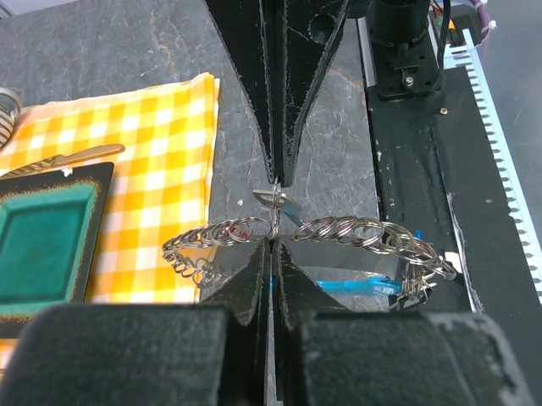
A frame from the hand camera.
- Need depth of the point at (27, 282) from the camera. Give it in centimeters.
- 38.7 centimeters.
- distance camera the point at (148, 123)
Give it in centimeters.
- 45.6 centimeters.
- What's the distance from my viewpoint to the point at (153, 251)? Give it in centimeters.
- 37.3 centimeters.
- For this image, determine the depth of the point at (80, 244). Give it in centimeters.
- 38.7 centimeters.
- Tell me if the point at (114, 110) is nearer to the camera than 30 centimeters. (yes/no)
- No.
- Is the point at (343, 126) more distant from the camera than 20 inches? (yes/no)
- No.
